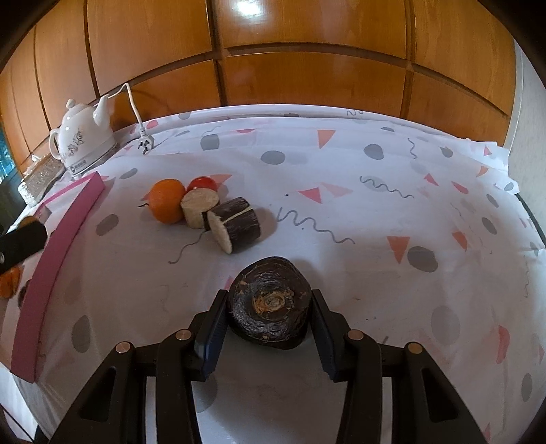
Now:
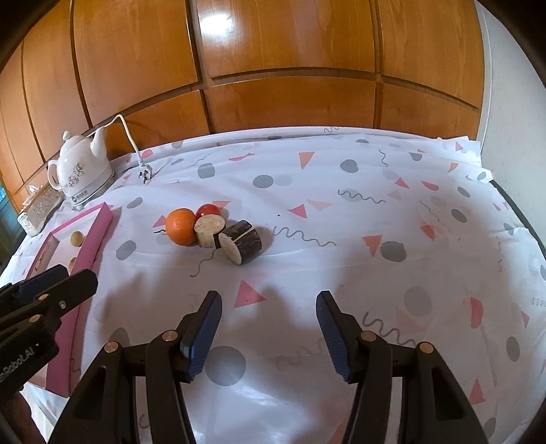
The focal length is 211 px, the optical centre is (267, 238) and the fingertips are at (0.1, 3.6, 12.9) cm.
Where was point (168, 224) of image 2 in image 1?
[151, 197]
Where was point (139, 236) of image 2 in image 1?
[122, 210]
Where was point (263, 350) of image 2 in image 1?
[242, 375]
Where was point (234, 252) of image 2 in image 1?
[223, 236]
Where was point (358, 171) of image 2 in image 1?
[383, 158]
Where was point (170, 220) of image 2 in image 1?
[154, 191]
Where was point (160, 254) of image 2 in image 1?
[140, 232]
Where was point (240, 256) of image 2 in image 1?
[230, 242]
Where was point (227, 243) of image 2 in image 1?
[216, 225]
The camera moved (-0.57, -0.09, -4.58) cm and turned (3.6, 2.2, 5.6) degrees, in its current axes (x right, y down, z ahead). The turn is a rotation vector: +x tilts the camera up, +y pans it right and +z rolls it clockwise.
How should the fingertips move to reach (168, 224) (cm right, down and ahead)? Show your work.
Match in image 1: (151, 197)
Lens distortion: too large to triangulate
Depth by eye ≈ 20.6 cm
Right of the camera ≈ -10.6 cm
Down from the camera ≈ -1.4 cm
Offset = (right, down, depth) - fingertips = (-10.6, -1.4, 20.6) - (0.1, 3.6, 12.9) = (-10.7, -5.0, 7.7) cm
Would closing now pinch that exact spot? no
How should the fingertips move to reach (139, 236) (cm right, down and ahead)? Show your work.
Match in image 1: (122, 210)
Lens distortion: too large to triangulate
Depth by eye ≈ 24.0 cm
Right of the camera ≈ -16.9 cm
Down from the camera ≈ -0.2 cm
Offset = (right, down, depth) - fingertips = (-16.9, -0.2, 24.0) - (0.1, 3.6, 12.9) = (-17.0, -3.8, 11.1) cm
Would closing now pinch that exact spot? no
